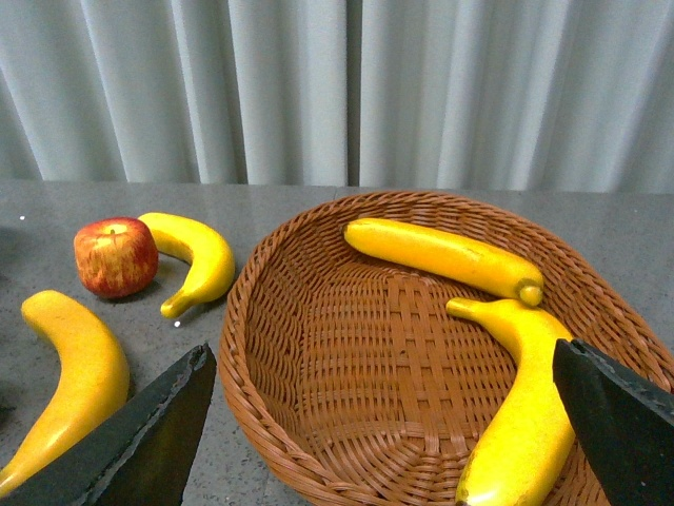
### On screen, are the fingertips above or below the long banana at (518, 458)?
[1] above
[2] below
[1]

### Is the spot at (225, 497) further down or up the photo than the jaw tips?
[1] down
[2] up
[1]

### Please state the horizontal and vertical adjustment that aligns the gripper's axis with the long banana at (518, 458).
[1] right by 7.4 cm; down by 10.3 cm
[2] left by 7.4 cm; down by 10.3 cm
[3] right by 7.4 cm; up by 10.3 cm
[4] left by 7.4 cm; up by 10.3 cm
[1]

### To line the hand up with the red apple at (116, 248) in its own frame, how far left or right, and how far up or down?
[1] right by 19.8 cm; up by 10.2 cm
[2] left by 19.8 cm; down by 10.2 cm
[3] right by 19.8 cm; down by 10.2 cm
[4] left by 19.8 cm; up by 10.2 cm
[2]

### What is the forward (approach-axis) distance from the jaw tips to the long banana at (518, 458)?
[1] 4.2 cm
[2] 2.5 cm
[1]

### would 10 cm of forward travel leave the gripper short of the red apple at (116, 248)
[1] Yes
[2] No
[1]

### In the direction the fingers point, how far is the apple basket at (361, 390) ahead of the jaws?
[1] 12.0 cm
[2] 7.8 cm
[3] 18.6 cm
[1]

